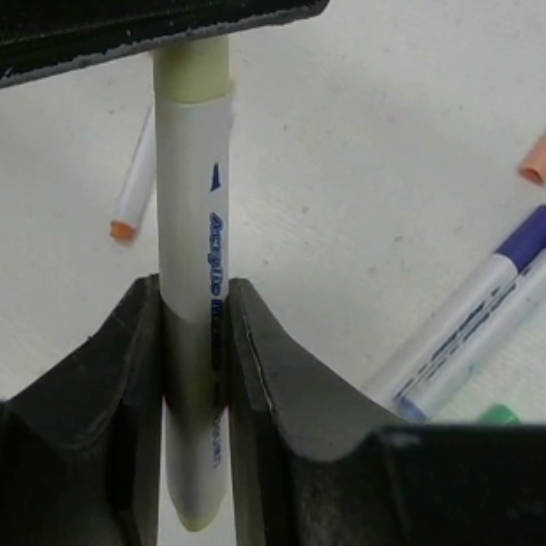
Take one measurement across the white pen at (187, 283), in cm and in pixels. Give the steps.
Physical size: about 1.3 cm
Edges: (159, 284), (228, 283)
Size in the image = sqrt((228 - 159)^2 + (284 - 283)^2) = 69 px
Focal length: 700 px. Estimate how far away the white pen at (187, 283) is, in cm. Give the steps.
Depth = focal length * physical size / size in the image = 700 * 1.3 / 69 = 13.2 cm
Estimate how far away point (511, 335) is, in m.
0.29
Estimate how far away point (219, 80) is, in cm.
12.4
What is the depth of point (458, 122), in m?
0.32
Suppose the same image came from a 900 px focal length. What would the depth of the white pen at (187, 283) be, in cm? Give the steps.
Depth = focal length * physical size / size in the image = 900 * 1.3 / 69 = 17.0 cm
